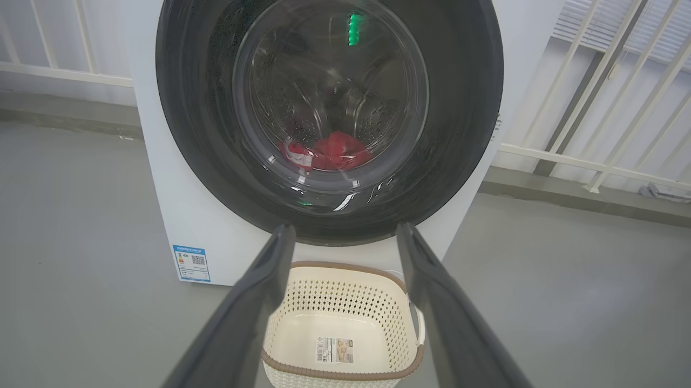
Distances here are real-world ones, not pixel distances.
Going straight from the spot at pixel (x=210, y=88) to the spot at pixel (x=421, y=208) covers 38.8 cm.
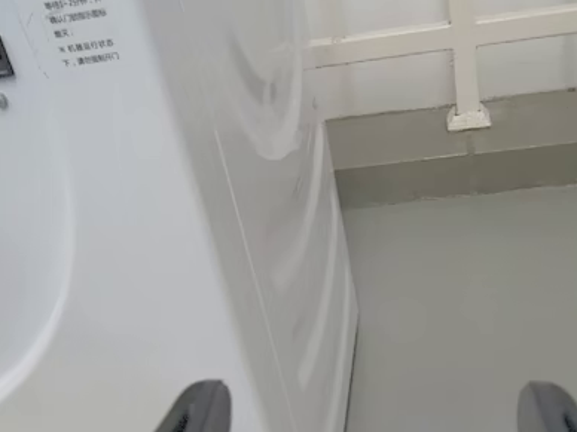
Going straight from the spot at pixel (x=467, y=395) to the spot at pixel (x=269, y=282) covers 35.0 cm.
